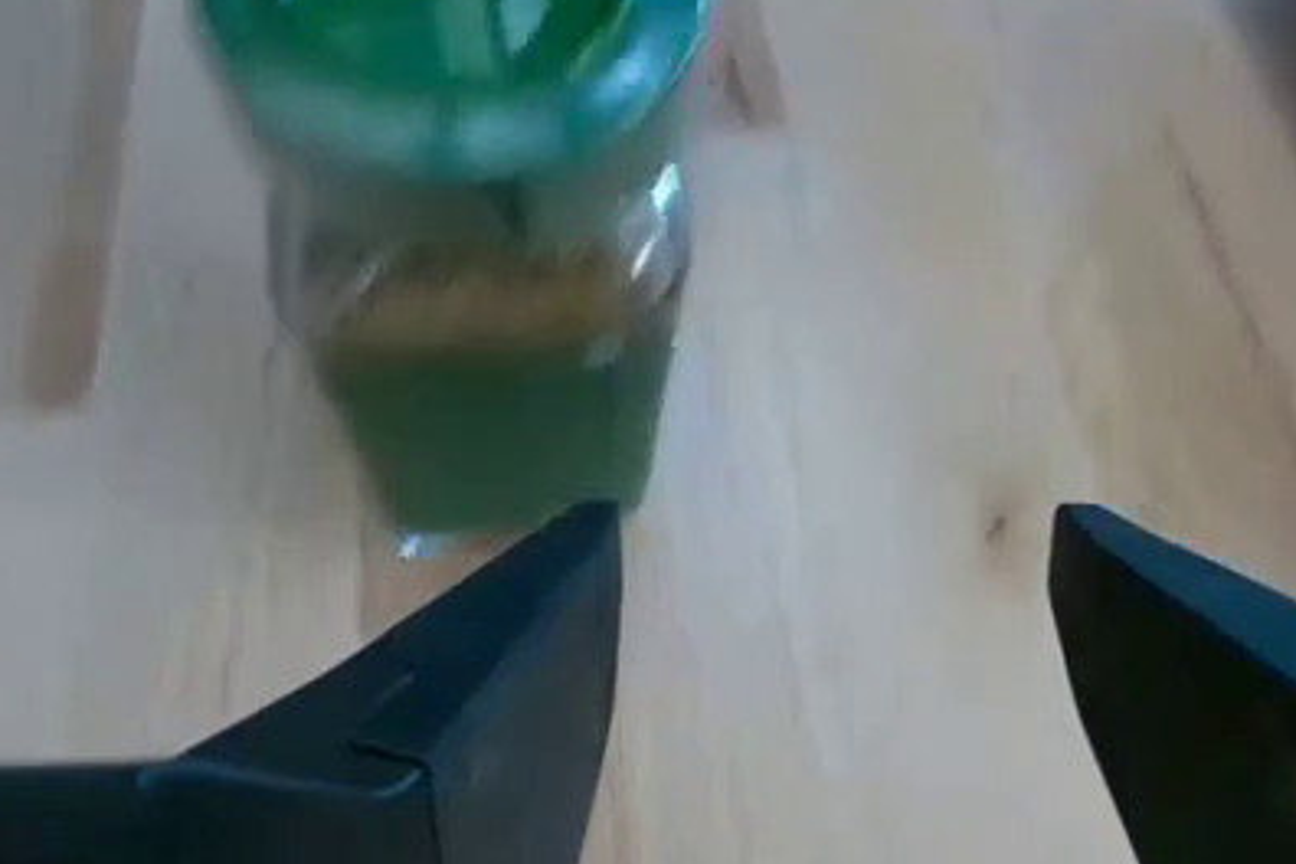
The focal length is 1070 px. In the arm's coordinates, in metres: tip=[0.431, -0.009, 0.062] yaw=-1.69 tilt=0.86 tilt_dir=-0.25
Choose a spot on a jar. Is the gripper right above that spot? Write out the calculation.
Jar: pixel (463, 198)
Where the gripper would land: (743, 688)
Offset right in the image ≈ -0.039 m
Offset up in the image ≈ 0.023 m
Image right, in the arm's axes = (cos(yaw), sin(yaw)) = (cos(-1.69), sin(-1.69)) = (-0.119, -0.993)
Image up, in the arm's axes = (-sin(yaw), cos(yaw)) = (0.993, -0.119)
Move = offset right × image right + offset up × image up = -0.039 × (-0.119, -0.993) + 0.023 × (0.993, -0.119) = (0.027, 0.036) m
New position = tip + move = (0.431, -0.009) + (0.027, 0.036) = (0.458, 0.027) m
Length of the move = √(0.027² + 0.036²) = 0.045 m
Lined up (within 0.02 m)? 0.045 ≥ 0.02, so no
